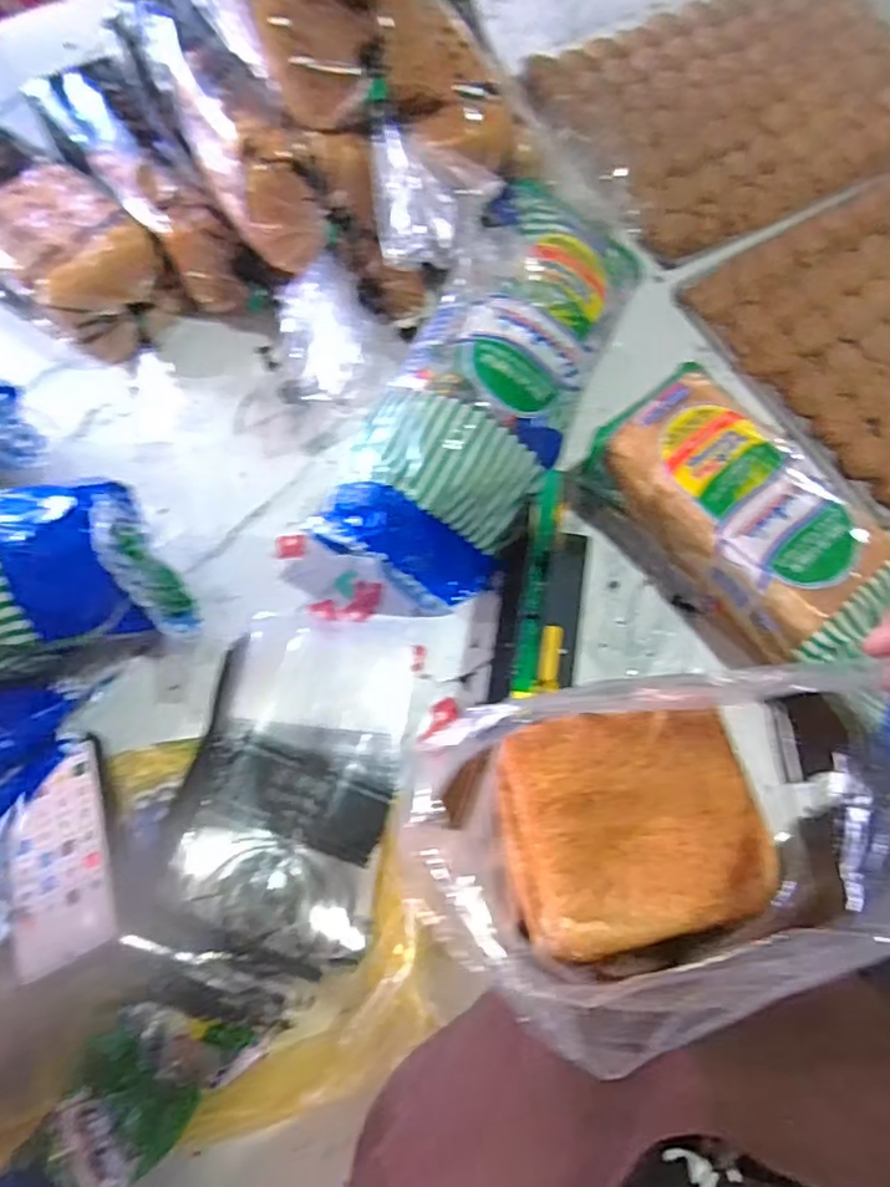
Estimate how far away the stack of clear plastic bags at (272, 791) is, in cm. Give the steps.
Edges: (326, 619), (260, 953)
True size ≈ 26.0 cm
Size in the image = √((326 - 260)² + (953 - 619)²) = 340 px
Focal length ≈ 720 px
Distance from the camera = focal length · true size / size in the image = 720 · 26.0 / 340 = 55.1 cm
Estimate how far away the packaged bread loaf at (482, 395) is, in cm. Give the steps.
Edges: (580, 210), (350, 612)
True size ≈ 39.3 cm
Size in the image = √((580 - 350)² + (612 - 210)²) = 463 px
Distance from the camera = focal length · true size / size in the image = 720 · 39.3 / 463 = 61.1 cm
